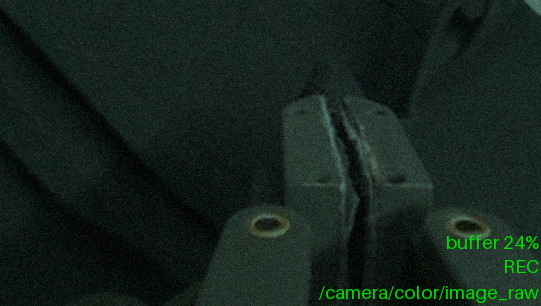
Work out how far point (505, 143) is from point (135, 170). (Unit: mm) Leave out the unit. 171
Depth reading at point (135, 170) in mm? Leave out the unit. 158
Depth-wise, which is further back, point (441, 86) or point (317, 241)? point (441, 86)
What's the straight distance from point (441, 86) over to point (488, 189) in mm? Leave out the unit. 52
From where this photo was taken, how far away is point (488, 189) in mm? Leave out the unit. 223
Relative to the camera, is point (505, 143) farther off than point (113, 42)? yes
